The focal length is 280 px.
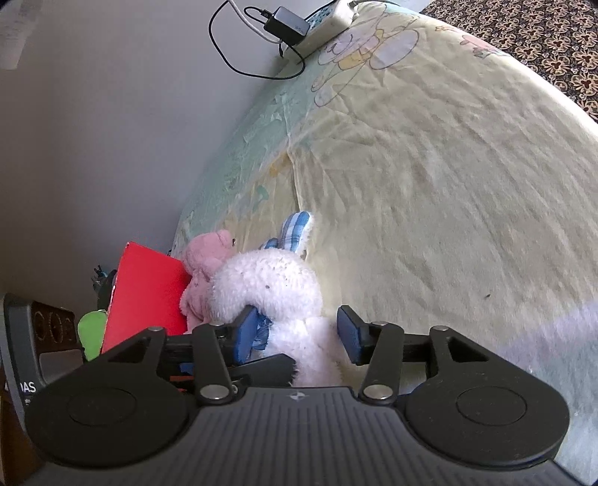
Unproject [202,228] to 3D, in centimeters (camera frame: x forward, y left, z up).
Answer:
(51.6, 17.8, 2.5)

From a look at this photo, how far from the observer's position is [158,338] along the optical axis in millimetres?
77

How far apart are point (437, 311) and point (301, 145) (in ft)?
0.77

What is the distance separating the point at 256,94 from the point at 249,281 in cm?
56.2

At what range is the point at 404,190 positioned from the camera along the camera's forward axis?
15.8 cm

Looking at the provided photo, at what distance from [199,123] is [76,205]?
1.898 feet

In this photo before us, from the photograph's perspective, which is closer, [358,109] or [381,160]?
[381,160]

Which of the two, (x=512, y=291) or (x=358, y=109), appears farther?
(x=358, y=109)

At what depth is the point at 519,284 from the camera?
87 millimetres

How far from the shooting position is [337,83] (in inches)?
11.26

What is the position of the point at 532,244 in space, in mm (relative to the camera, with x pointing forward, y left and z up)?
(87, -101, -1)

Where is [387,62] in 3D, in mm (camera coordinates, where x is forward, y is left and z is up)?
(219, -90, 174)

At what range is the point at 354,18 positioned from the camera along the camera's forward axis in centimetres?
31.9

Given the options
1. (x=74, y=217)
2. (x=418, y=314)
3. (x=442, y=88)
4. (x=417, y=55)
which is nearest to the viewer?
(x=418, y=314)

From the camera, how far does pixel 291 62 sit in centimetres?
48.1

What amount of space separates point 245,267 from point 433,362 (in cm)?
10.1

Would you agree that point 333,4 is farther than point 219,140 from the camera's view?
No

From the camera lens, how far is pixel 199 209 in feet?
2.00

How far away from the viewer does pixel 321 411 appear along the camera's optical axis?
0.05 meters

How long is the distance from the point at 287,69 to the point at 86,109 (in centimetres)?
52.5

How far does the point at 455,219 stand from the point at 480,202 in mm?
17

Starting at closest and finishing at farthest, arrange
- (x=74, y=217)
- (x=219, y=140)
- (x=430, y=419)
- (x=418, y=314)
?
(x=430, y=419) → (x=418, y=314) → (x=219, y=140) → (x=74, y=217)

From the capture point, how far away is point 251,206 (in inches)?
13.70
